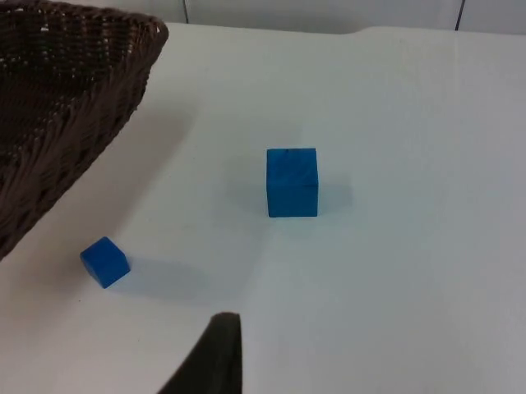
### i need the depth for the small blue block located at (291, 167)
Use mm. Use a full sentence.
The estimated depth of the small blue block located at (291, 167) from the camera is 481 millimeters.

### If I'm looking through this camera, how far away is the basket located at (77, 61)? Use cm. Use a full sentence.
From the viewpoint of this photo, the basket located at (77, 61) is 49.2 centimeters away.

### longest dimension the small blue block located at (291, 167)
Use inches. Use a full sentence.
At full length, the small blue block located at (291, 167) measures close to 2.6 inches.

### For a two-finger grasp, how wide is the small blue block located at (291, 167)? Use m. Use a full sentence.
The physical width of the small blue block located at (291, 167) comes out to 0.048 meters.

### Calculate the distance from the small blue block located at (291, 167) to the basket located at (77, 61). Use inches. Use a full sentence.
The Euclidean distance from the small blue block located at (291, 167) to the basket located at (77, 61) measures 9.1 inches.

